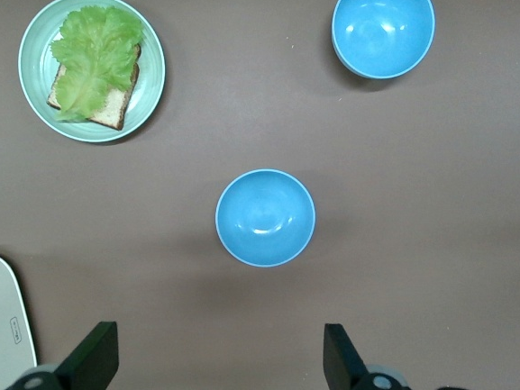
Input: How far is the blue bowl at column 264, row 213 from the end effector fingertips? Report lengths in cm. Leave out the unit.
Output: 35.3
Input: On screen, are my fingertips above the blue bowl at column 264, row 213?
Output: no
